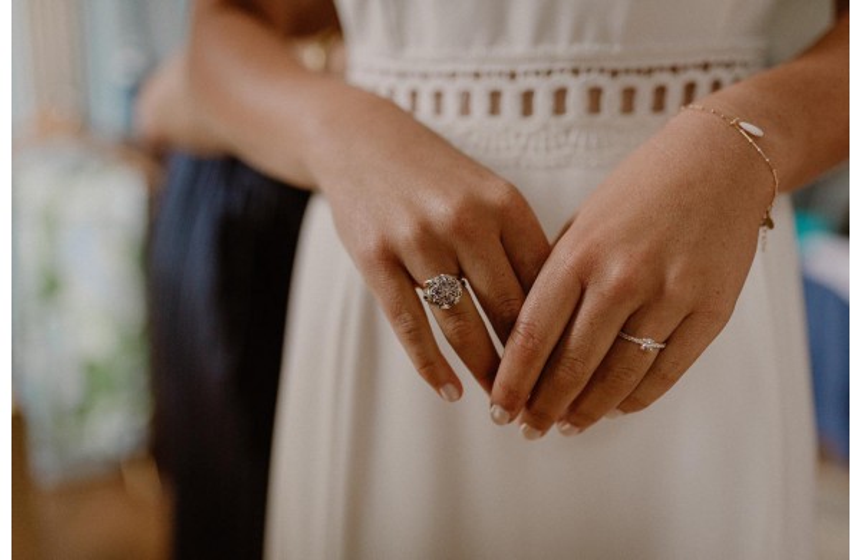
Looking at this photo, what's the depth of the gold chain bracelet at 749,138?
(a) 0.477 meters
(b) 0.321 meters
a
